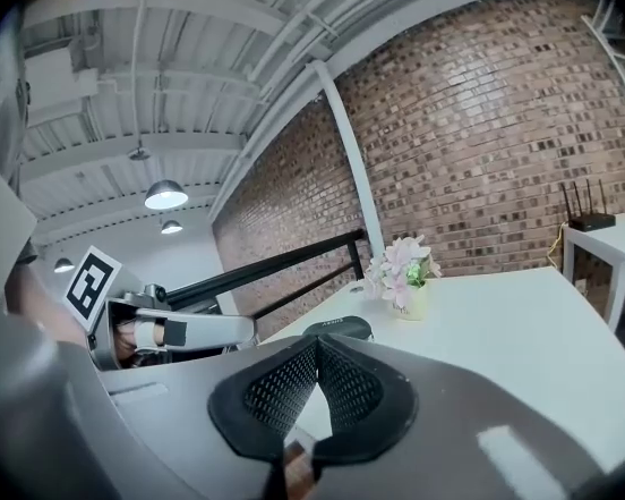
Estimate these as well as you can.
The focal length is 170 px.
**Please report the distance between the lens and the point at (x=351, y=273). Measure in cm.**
158.1 centimeters.

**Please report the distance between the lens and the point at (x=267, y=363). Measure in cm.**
7.0 centimeters.

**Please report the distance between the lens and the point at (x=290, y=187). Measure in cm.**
192.0 centimeters.

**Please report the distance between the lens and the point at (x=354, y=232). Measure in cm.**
130.1 centimeters.

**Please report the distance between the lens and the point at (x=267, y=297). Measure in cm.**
311.8 centimeters.

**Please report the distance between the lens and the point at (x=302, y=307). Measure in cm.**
233.5 centimeters.

